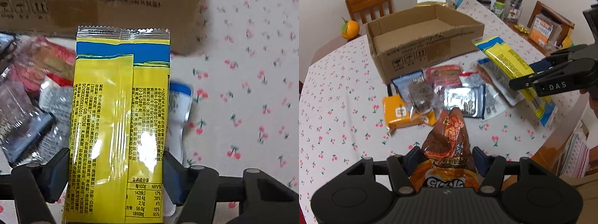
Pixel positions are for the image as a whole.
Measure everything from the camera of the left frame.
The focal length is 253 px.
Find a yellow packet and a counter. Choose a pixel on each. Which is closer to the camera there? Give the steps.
Yellow packet: pixel (121, 122), depth ~ 14.0 cm
Counter: pixel (276, 54), depth ~ 28.0 cm
Comparison: 14.0 < 28.0
Closer to the camera: yellow packet
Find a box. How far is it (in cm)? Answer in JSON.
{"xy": [90, 0], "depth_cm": 23.4}
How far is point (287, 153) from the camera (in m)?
0.204
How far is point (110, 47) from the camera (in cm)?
15.5
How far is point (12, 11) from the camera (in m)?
0.263
